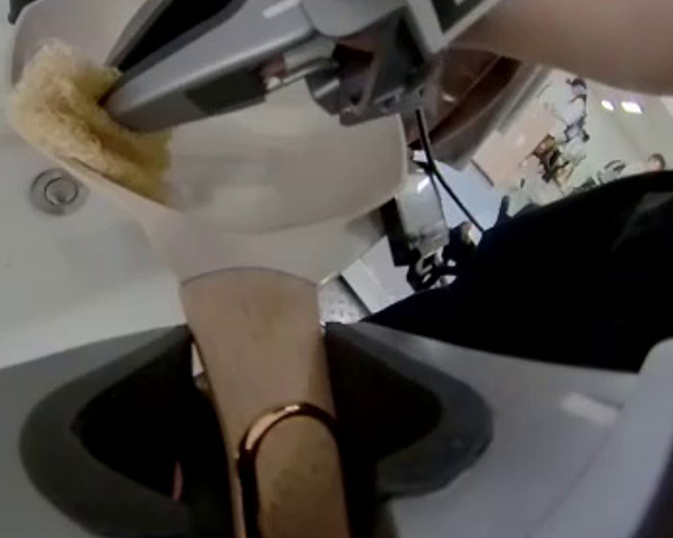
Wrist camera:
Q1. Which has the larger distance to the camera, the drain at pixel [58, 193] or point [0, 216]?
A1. The drain at pixel [58, 193].

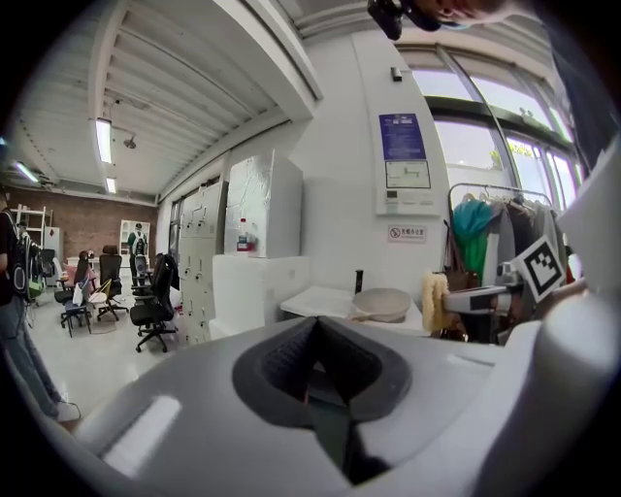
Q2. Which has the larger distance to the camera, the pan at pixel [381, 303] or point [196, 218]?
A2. Point [196, 218].

